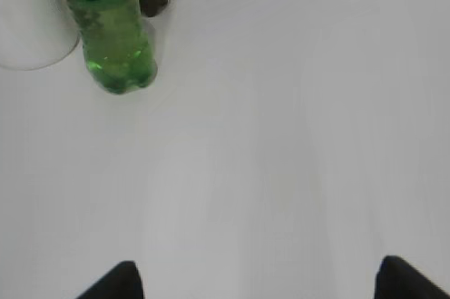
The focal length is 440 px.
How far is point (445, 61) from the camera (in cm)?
42.8
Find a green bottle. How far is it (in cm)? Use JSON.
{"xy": [117, 50], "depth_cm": 37.4}
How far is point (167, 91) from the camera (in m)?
0.407
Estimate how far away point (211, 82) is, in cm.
41.4
